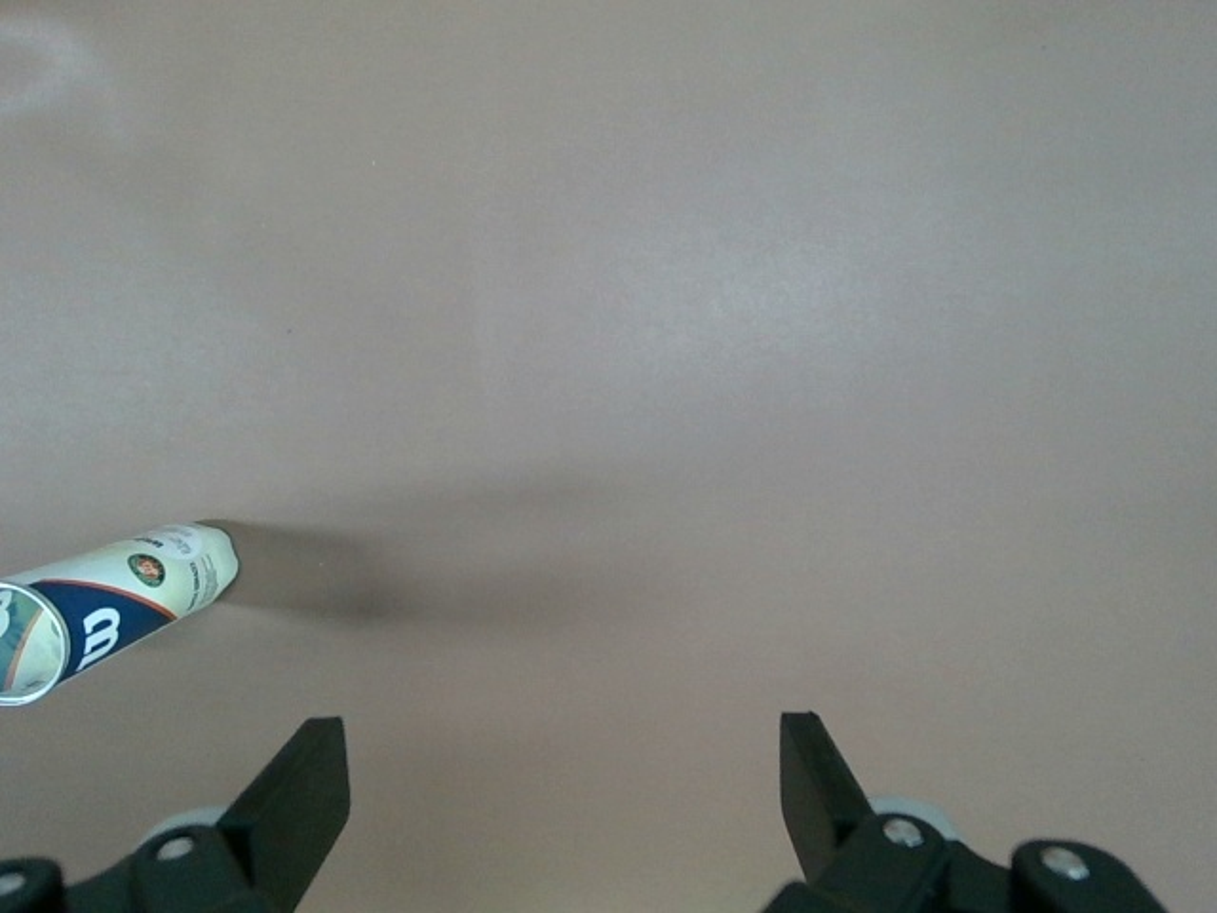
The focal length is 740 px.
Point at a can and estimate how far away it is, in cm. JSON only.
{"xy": [69, 613], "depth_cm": 44.4}
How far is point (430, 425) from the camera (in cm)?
62.2
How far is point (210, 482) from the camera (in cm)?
63.2
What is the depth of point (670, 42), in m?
0.582
